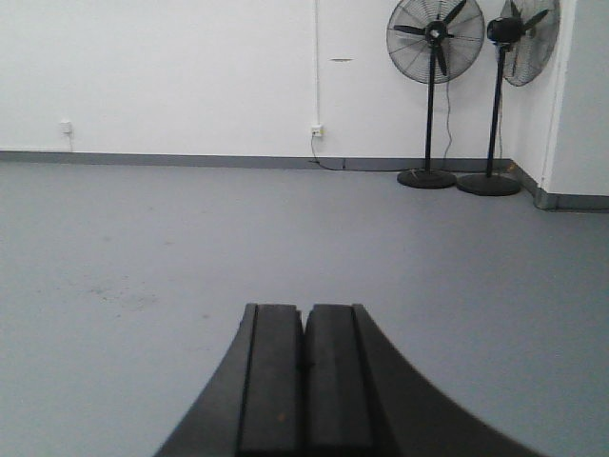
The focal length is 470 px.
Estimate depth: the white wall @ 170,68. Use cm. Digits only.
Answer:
344.3
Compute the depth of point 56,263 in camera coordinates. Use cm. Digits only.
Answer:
221.1
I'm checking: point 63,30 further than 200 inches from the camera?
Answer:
no
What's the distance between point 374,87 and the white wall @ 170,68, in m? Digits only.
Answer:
1.476
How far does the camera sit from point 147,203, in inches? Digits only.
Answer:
115.6
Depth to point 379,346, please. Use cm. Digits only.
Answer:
11.3
